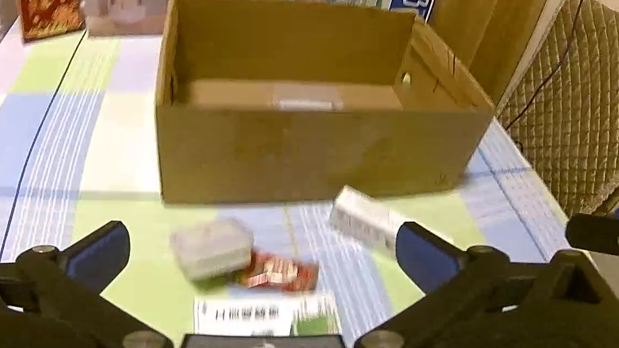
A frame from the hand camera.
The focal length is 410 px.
How far should the jaws open to grab the small white box at (212,248) (m)? Roughly is fine. Answer in JSON.
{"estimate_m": 0.06}

Tell me the distance from the viewpoint to the small white box at (212,248). Give it in m. Roughly is fine. Answer in JSON.
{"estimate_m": 0.31}

How far away does the red candy packet at (269,271) sit from the point where this was shot (m)? Roughly is fine. Answer in JSON.
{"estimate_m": 0.34}

